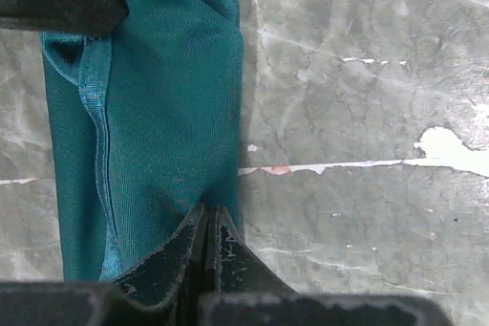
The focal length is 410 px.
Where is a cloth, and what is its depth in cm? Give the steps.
Location: (143, 84)
Edges: (48, 105), (240, 105)
Span in the image = 240 - 48 = 192 px
Real span ≈ 7.4 cm
Distance from the camera = focal length × real span / span in the image = 410 × 7.4 / 192 = 15.8 cm
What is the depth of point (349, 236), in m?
0.155
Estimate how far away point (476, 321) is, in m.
0.154
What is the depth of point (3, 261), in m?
0.192
